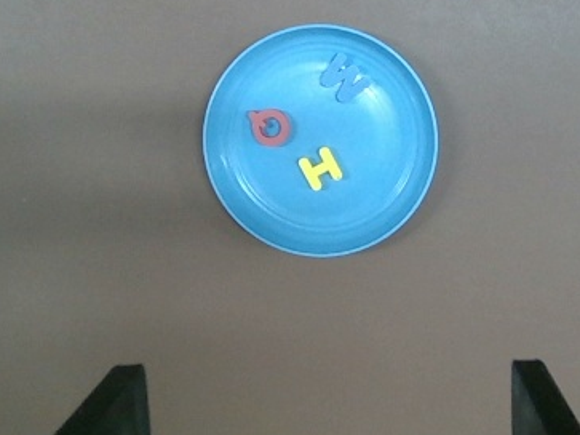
How far laterally do the gripper fingers have to travel to be aligned with the blue plate at (321, 141)? It's 0.030 m to the left.
Please tell me how far I should go up or down in the end effector's frame to center on the blue plate at (321, 141). I'd say 0.019 m up.
